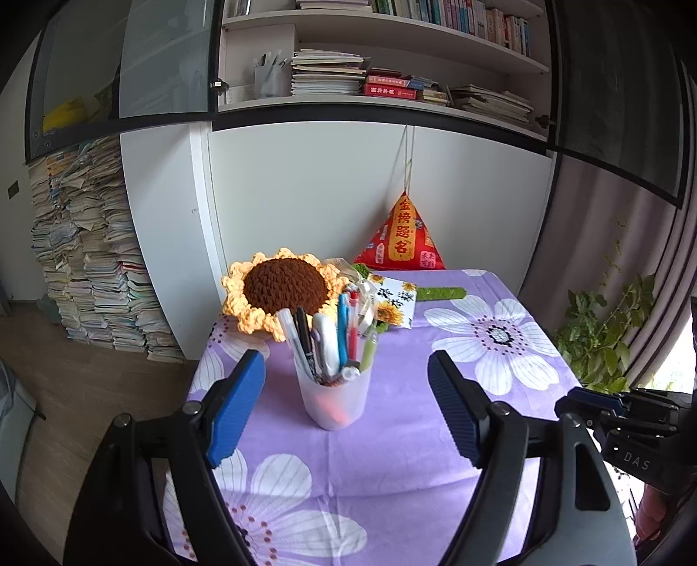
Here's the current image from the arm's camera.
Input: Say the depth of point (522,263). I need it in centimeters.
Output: The estimated depth of point (522,263) from the camera is 85.2 cm.
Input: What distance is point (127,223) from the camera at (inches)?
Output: From the viewpoint of this photo, point (127,223) is 24.1 in away.
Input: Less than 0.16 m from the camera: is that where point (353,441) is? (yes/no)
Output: no
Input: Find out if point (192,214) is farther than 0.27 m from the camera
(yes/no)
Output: yes
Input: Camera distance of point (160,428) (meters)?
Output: Point (160,428) has a depth from the camera of 0.061 m.
